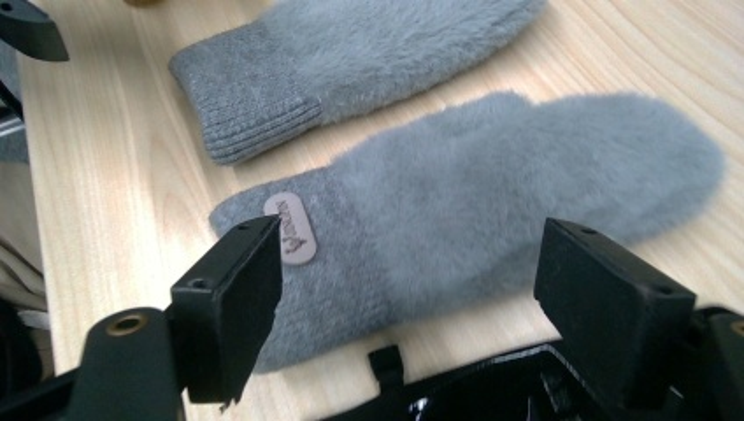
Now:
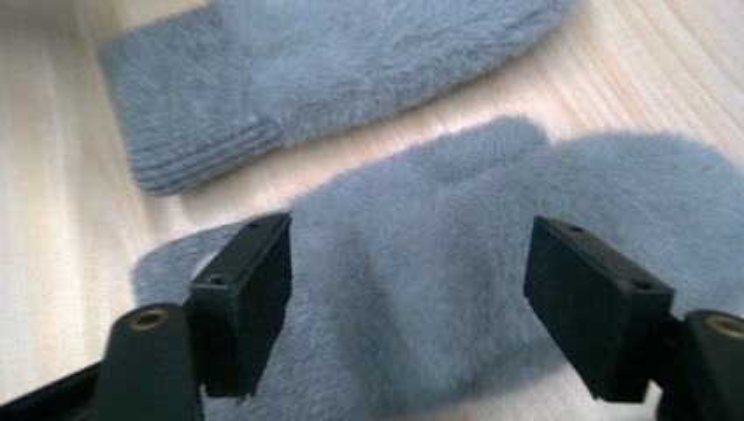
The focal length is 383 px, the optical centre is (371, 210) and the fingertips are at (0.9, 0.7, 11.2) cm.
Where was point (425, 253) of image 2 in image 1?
[446, 179]
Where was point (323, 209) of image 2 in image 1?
[363, 158]
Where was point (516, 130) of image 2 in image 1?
[507, 99]
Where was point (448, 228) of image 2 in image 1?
[462, 161]
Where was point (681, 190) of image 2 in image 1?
[637, 127]
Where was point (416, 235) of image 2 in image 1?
[438, 168]
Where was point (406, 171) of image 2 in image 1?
[424, 128]
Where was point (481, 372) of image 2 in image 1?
[500, 264]
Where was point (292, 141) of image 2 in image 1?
[328, 118]
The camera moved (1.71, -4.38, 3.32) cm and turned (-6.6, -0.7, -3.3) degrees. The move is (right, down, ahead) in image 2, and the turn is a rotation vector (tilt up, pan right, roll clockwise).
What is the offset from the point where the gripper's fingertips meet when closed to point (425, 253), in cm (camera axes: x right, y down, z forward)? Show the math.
In image 1: (446, 179)
Lens distortion: small
Without the rotation = (446, 179) rotated by (6.6, 0.7, 3.3) degrees = (455, 138)
Shift in y = 138 − 253 = -115 px
Pixels from centre = 138 − 210 = -72 px
Depth = (focal length × move down − pixels from centre × move ahead) ÷ shift = (383 × (-4.38) − (-72) × 3.32) ÷ (-115) = (-1677.54 − (-239.04)) ÷ (-115) = -1438.5 ÷ (-115) = 12.5 cm
Right of the camera = (x − centre x) × depth ÷ focal length = (425 − 371) × 12.5 ÷ 383 = 1.8 cm
Down from the camera = (y − centre y) × depth ÷ focal length = (253 − 210) × 12.5 ÷ 383 = 1.4 cm
Offset = (right, down, depth) − fingertips = (1.8, 1.4, 12.5) − (0.9, 0.7, 11.2) = (0.9, 0.7, 1.3) cm
Is that point where the fingertips would close? maybe
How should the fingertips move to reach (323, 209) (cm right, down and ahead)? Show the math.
In image 1: (363, 158)
Lens distortion: small
Without the rotation = (363, 158) rotated by (6.6, 0.7, 3.3) degrees = (372, 112)
Shift in y = 112 − 209 = -97 px
Pixels from centre = 112 − 210 = -98 px
Depth = (focal length × move down − pixels from centre × move ahead) ÷ shift = (383 × (-4.38) − (-98) × 3.32) ÷ (-97) = (-1677.54 − (-325.36)) ÷ (-97) = -1352.18 ÷ (-97) = 13.9 cm
Right of the camera = (x − centre x) × depth ÷ focal length = (323 − 371) × 13.9 ÷ 383 = -1.7 cm
Down from the camera = (y − centre y) × depth ÷ focal length = (209 − 210) × 13.9 ÷ 383 = 0.0 cm
Offset = (right, down, depth) − fingertips = (-1.7, 0.0, 13.9) − (0.9, 0.7, 11.2) = (-2.6, -0.7, 2.7) cm
Is that point where the fingertips would close? no
